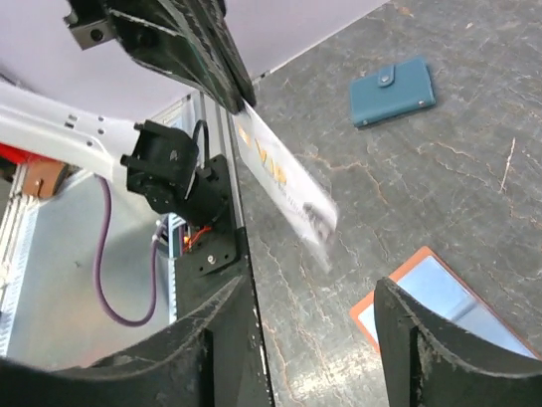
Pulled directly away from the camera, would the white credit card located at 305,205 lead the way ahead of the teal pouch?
No.
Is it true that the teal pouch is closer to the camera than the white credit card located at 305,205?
No.
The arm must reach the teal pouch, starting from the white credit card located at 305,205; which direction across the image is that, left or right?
Right.
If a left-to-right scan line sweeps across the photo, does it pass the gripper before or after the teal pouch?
Before.
